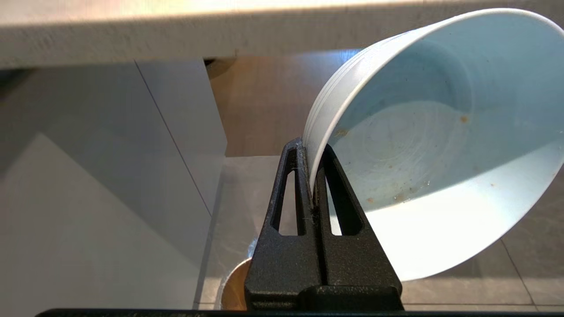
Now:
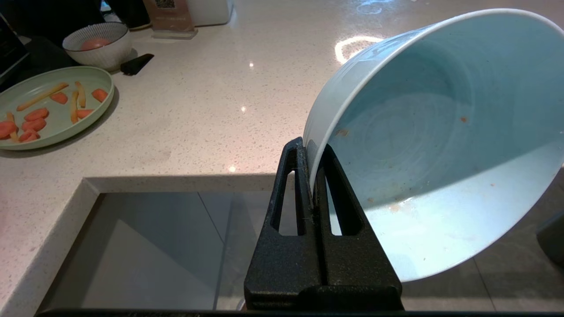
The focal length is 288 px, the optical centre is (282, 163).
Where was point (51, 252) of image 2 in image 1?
out of view
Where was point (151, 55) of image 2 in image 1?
out of view
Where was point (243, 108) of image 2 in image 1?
out of view
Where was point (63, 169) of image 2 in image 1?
out of view
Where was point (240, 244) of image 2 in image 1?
[232, 220]
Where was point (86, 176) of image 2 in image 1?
out of view
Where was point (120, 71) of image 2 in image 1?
out of view
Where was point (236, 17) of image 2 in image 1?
out of view
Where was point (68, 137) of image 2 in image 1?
out of view
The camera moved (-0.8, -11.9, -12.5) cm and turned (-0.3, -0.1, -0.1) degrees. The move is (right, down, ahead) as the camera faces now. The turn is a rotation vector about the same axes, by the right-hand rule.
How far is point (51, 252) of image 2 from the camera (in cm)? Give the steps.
Same point in image 1: out of view, so can't triangulate
Estimated depth ≈ 29.9 cm
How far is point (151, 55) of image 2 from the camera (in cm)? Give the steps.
Same point in image 1: out of view, so can't triangulate
Estimated depth ≈ 51.4 cm
